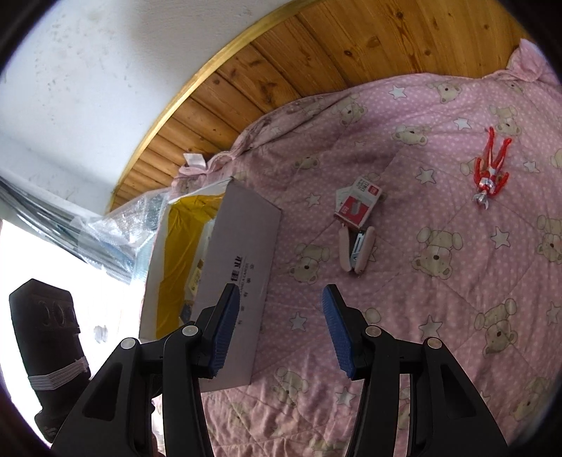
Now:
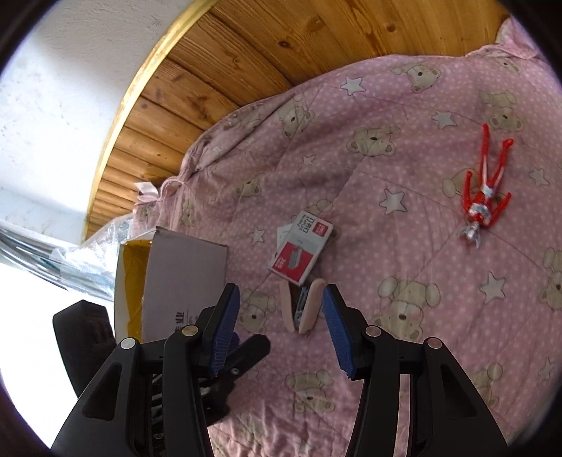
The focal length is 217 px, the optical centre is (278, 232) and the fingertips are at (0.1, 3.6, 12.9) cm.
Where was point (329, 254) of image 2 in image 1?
[378, 212]
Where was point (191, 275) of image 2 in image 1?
[253, 226]
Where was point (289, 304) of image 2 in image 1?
[348, 247]
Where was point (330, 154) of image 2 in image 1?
[379, 140]
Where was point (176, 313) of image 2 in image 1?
[235, 257]
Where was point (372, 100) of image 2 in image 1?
[410, 105]
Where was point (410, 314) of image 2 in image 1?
[442, 255]
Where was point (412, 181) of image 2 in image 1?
[439, 163]
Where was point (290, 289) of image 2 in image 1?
[349, 234]
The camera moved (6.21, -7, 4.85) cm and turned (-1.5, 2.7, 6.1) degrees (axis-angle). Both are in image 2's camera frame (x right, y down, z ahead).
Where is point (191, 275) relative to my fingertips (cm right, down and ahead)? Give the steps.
Same point in image 1: (253, 226)
Lens distortion: too large to triangulate
Depth by eye ~ 26.9 cm
Right of the camera ~ -11.5 cm
Down from the camera ~ 5.7 cm
Offset = (right, down, depth) - fingertips = (-11.5, 5.7, 26.9) - (0.1, 3.6, 12.9) = (-11.6, 2.1, 14.0) cm
Between the fingers? no
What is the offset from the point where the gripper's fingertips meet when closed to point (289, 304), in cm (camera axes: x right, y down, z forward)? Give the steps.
Same point in image 1: (348, 247)
Lens distortion: small
With the camera's turn undone = (348, 247) rotated by (1.5, -2.7, -6.1) degrees = (338, 234)
Shift in y = 234 - 304 = -70 px
Pixels from centre = 234 - 232 = 2 px
Depth = (focal length * move down - pixels from centre * move ahead) / shift = (217 * (-7) - 2 * 4.85) / (-70) = (-1519 - 9.7) / (-70) = -1528.7 / (-70) = 21.8 cm
Right of the camera ~ 1.2 cm
Down from the camera ~ 7.6 cm
Offset = (right, down, depth) - fingertips = (1.2, 7.6, 21.8) - (0.1, 3.6, 12.9) = (1.1, 4.0, 8.9) cm
Between the fingers? no
